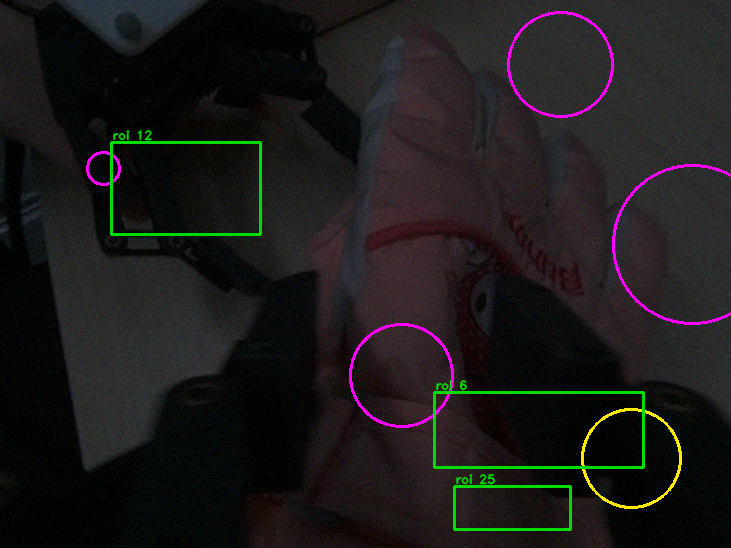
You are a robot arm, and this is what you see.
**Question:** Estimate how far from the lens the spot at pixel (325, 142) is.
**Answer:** Approximately 26 cm.

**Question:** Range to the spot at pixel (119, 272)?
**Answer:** Close to 25 cm.

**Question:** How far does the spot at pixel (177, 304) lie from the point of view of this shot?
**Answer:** Approximately 23 cm.

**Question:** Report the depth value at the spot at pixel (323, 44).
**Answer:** Looks like 30 cm.

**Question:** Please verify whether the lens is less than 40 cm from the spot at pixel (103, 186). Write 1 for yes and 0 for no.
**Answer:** 1

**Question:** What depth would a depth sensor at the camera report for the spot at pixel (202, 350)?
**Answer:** It's about 22 cm away.

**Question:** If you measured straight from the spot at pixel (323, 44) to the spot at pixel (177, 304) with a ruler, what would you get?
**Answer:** 18 cm or so.

